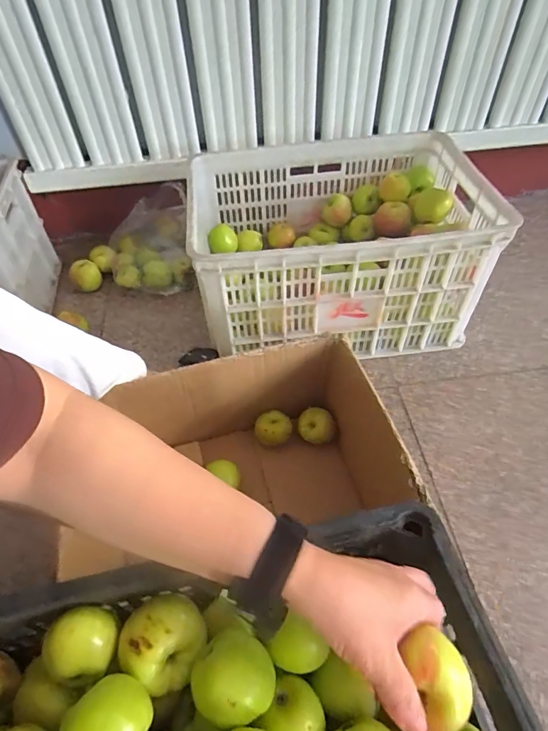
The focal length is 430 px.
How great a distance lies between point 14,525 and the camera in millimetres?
703

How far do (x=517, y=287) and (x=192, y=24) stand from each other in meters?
0.949

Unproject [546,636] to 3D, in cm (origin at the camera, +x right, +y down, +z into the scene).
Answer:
(37.0, 37.1, 58.4)

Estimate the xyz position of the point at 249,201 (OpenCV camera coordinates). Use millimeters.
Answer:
(-60, -382, 1036)

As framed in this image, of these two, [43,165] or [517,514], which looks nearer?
[517,514]

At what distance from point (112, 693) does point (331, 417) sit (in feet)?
1.651

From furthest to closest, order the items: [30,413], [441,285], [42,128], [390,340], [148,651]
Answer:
[42,128], [390,340], [441,285], [148,651], [30,413]

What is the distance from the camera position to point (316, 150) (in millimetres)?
1001

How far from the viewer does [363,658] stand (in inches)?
10.16

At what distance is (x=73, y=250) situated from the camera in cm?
129.1

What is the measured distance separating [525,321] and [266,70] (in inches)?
41.33

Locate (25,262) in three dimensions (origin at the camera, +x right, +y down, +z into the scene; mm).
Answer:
(-584, -237, 1015)

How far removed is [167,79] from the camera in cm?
101.9

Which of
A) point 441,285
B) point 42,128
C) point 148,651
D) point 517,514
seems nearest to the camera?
point 148,651

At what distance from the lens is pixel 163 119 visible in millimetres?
1078

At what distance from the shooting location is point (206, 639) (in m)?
0.369

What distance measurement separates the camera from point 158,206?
1129mm

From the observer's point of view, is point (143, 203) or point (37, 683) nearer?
point (37, 683)

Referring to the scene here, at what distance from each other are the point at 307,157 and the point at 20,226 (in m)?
0.684

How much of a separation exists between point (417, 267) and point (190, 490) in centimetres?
61.4

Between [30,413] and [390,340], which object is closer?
[30,413]

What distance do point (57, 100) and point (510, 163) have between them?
1.181 m

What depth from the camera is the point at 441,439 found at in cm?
78.9
